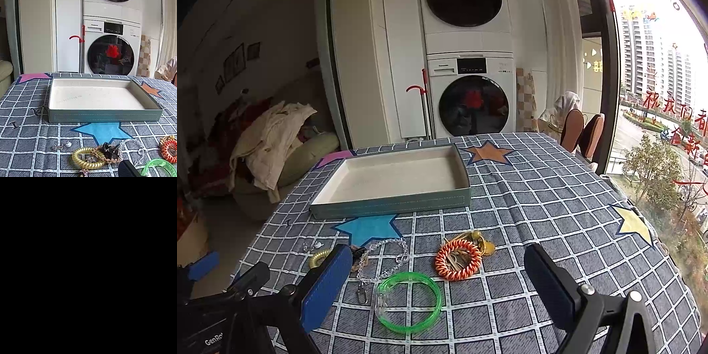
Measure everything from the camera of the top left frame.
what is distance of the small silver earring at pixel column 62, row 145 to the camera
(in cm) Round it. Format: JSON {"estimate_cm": 24}
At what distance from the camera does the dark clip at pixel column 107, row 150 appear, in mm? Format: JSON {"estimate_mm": 228}
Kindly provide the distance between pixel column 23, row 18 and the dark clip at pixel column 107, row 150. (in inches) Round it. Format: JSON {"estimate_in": 46}
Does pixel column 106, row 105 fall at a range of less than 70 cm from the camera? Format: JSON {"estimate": true}
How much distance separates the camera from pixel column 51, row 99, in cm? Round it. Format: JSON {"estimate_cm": 36}
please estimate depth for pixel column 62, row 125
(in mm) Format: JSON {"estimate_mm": 299}
